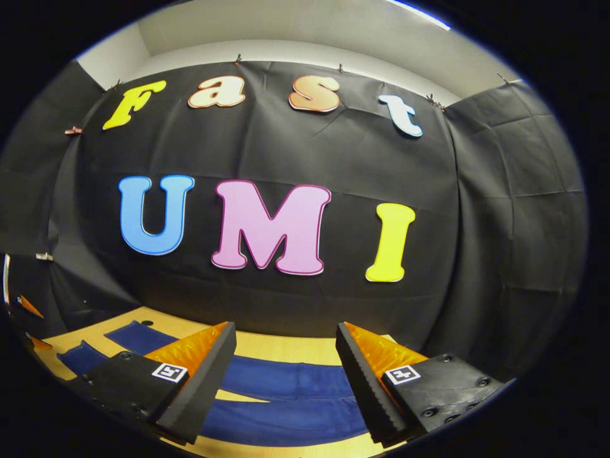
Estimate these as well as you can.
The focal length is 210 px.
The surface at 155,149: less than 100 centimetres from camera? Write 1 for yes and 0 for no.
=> 1
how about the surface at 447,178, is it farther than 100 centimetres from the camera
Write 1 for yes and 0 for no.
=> 0
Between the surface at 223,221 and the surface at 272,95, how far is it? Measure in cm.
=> 55.5 centimetres
